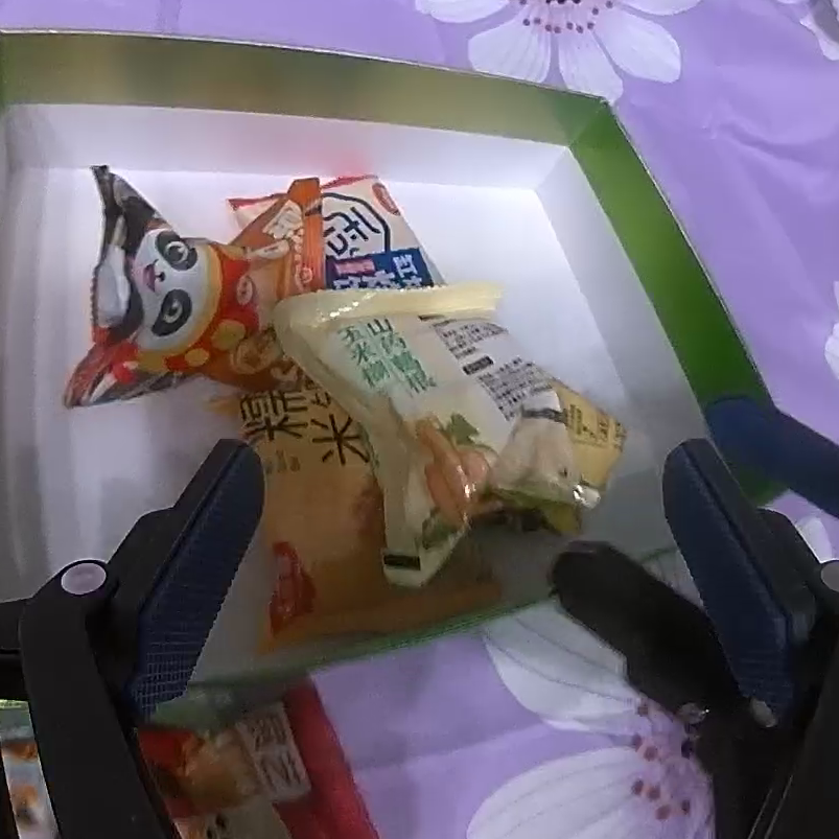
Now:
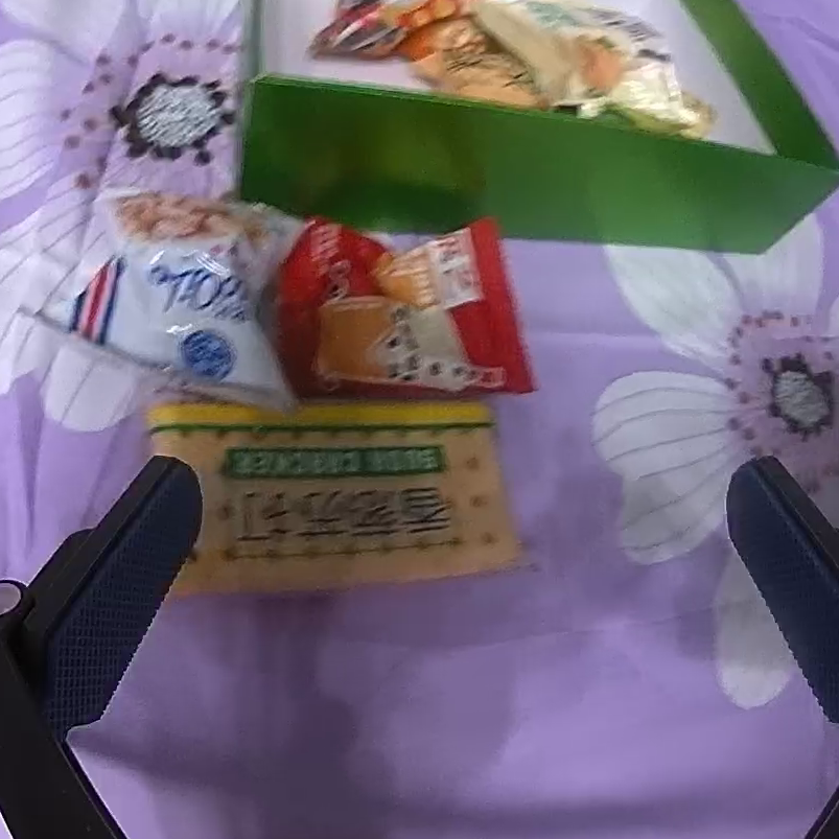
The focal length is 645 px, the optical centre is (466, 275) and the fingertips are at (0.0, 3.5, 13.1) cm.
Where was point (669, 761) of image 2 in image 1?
out of view
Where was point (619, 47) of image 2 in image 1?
[480, 432]
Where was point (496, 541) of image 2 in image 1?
out of view
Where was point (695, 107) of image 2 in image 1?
[598, 432]
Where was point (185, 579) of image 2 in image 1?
out of view
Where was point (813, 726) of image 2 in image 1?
out of view
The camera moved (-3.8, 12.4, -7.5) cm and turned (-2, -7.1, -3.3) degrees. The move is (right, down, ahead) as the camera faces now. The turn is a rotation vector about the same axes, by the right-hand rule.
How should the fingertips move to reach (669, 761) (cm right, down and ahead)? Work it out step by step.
Same point in image 1: out of view, so can't triangulate
Estimated depth ≈ 15.8 cm
Right of the camera ≈ 6.6 cm
Down from the camera ≈ 15.8 cm
Offset = (right, down, depth) − fingertips = (6.6, 15.8, 15.8) − (0.0, 3.5, 13.1) = (6.6, 12.3, 2.7) cm
Is that point where the fingertips would close? no
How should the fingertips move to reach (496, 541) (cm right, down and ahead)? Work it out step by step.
Same point in image 1: out of view, so can't triangulate
Estimated depth ≈ 17.1 cm
Right of the camera ≈ 0.9 cm
Down from the camera ≈ 7.5 cm
Offset = (right, down, depth) − fingertips = (0.9, 7.5, 17.1) − (0.0, 3.5, 13.1) = (0.9, 4.0, 4.0) cm
Is that point where the fingertips would close? no
